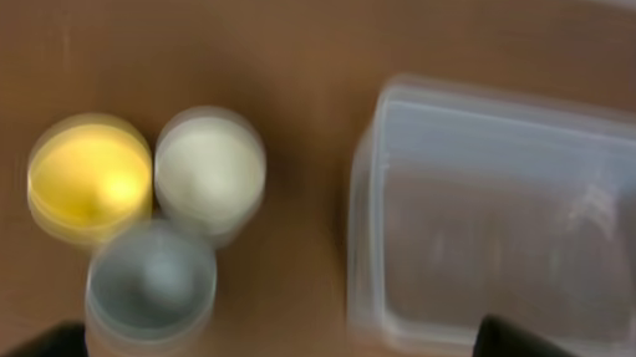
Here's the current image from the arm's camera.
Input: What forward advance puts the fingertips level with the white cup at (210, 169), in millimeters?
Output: 201
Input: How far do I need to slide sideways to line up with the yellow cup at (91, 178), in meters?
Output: 0.146 left
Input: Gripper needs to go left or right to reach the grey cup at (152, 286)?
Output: left
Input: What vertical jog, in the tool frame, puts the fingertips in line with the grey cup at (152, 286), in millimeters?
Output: 137 down
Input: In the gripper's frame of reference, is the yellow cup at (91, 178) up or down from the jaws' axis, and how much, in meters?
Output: 0.057 down
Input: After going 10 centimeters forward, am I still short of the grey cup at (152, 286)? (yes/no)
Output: Yes
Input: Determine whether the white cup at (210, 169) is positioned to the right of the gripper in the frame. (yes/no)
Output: No
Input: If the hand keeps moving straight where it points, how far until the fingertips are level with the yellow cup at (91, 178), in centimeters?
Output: 22.6
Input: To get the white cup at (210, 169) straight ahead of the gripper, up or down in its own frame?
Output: down
